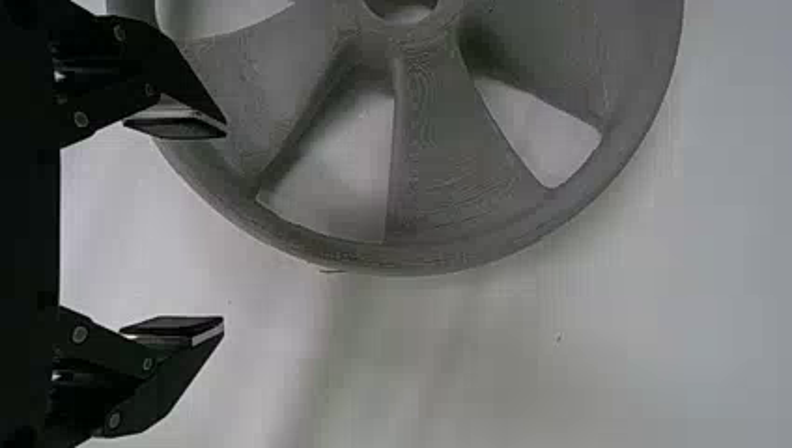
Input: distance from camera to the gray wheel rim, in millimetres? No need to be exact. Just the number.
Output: 223
